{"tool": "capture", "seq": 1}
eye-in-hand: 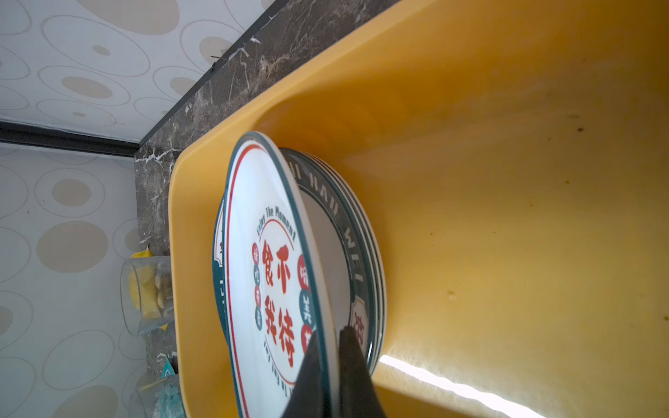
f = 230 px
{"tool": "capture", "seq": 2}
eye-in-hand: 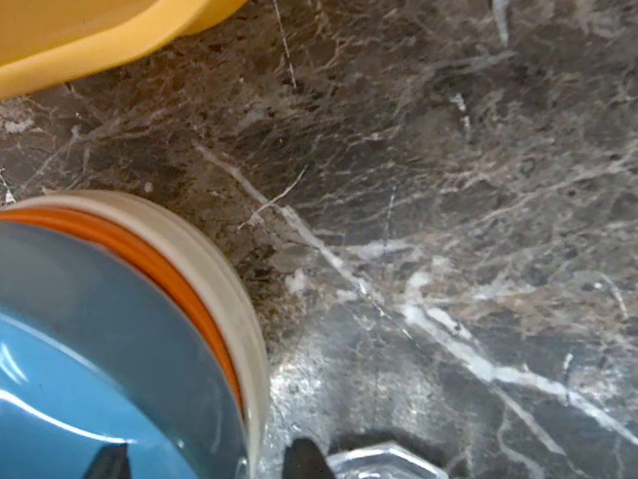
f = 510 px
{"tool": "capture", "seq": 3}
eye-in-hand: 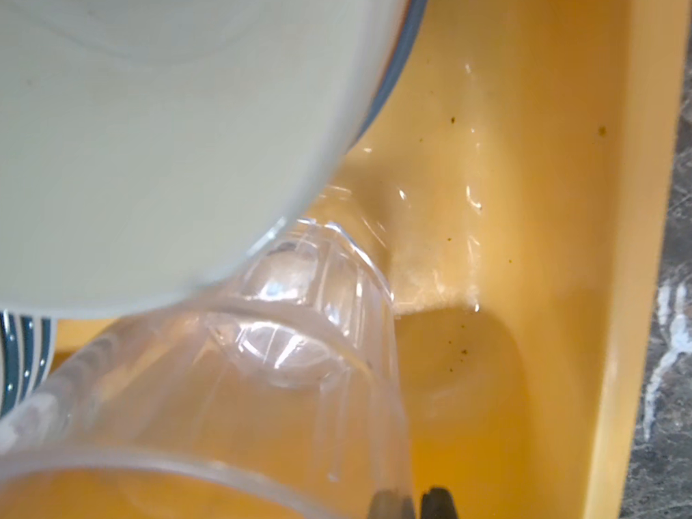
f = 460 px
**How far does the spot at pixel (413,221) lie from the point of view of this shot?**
It's roughly 14.6 cm from the lens.

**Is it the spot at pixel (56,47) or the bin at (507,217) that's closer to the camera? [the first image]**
The bin at (507,217) sits closer.

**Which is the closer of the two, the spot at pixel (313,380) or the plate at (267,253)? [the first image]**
Should be the spot at pixel (313,380).

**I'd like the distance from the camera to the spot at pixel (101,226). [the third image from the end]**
About 54.6 cm from the camera.

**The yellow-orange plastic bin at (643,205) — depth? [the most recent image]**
Around 6.3 cm.

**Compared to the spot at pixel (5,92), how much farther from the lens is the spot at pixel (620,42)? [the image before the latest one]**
4.3 cm behind.

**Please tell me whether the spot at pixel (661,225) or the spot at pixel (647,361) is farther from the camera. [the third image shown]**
The spot at pixel (647,361), I'd say.

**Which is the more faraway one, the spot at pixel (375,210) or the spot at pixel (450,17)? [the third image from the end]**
The spot at pixel (375,210) is more distant.

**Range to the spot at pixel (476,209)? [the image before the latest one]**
Roughly 17.8 cm.

